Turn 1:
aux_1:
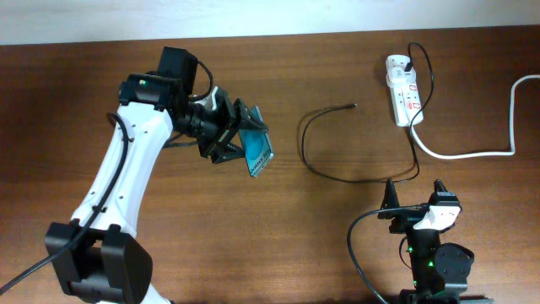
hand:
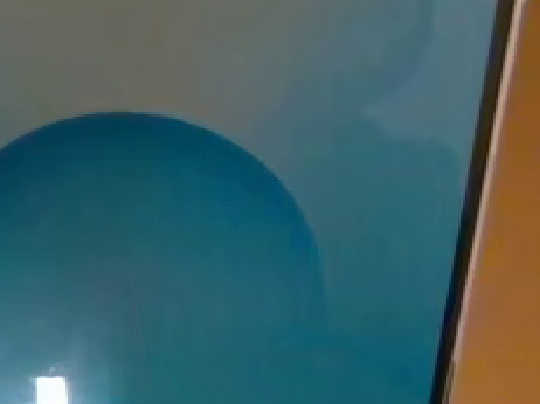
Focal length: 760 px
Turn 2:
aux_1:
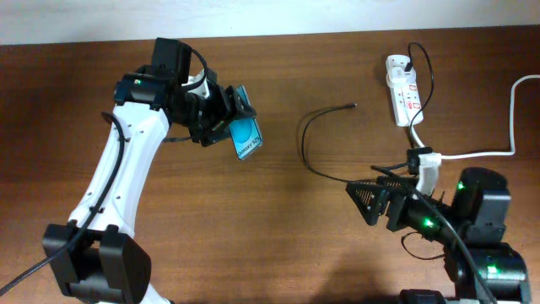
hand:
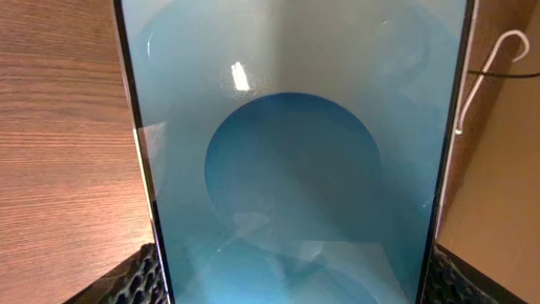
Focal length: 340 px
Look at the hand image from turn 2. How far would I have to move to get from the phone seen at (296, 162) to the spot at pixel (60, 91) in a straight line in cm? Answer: 21.7 cm
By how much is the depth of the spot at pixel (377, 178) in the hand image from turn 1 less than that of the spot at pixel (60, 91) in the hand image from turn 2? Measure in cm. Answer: 15.6 cm
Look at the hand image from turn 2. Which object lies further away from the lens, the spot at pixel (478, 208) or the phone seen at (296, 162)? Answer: The spot at pixel (478, 208)
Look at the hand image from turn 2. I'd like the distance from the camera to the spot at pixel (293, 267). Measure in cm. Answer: 8.9 cm
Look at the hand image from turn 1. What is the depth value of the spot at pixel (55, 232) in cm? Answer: 7.5 cm
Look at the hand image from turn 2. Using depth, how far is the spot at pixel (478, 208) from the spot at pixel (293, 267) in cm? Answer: 90.1 cm
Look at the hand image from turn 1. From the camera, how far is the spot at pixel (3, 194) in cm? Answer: 7.3 cm
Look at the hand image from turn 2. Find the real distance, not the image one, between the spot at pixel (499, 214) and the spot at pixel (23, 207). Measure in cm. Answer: 90.3 cm
